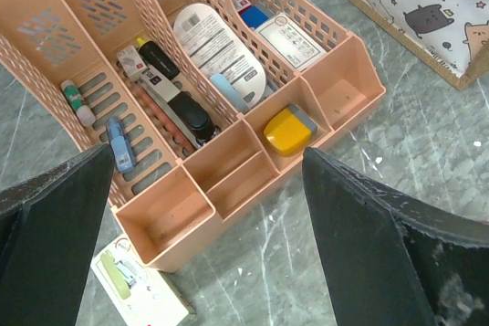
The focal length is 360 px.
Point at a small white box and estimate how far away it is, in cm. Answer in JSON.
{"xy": [153, 304], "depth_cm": 35.6}
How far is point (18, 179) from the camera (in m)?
0.491
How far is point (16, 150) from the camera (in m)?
0.514
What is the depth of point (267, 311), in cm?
36.6
